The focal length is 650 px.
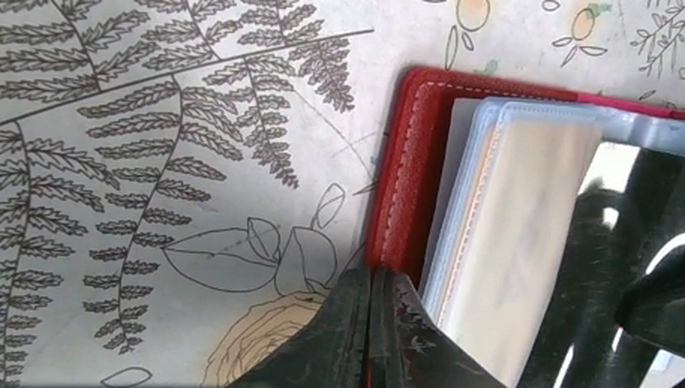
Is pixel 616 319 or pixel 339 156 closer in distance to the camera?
pixel 339 156

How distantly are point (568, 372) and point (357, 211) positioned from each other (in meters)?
0.11

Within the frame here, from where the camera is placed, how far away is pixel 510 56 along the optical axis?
0.15m

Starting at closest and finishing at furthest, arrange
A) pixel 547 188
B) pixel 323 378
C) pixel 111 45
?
pixel 323 378 → pixel 111 45 → pixel 547 188

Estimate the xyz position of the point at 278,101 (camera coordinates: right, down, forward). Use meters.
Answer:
(-0.012, -0.018, 0.124)

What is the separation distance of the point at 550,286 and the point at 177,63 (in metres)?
0.12

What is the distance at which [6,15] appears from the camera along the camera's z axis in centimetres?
9.5

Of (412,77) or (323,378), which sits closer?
(323,378)

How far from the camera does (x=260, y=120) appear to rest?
4.84 inches

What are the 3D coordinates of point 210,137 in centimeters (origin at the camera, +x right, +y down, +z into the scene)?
(-2.4, -1.0, 11.9)

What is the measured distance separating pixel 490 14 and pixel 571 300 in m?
0.09

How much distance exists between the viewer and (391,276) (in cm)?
13.4

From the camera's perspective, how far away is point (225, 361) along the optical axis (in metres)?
0.14

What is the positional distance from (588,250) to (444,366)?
0.12 metres

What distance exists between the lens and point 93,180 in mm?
111

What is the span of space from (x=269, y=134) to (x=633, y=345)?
0.16 meters

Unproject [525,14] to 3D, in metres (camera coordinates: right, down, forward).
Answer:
(0.043, -0.042, 0.150)

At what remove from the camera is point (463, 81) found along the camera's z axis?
14.4 centimetres

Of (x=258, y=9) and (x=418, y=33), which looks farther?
(x=418, y=33)

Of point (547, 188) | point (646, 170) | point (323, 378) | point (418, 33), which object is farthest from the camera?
point (646, 170)

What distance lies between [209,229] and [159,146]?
0.02 meters

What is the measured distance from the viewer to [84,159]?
0.356ft

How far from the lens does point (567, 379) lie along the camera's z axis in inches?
8.09
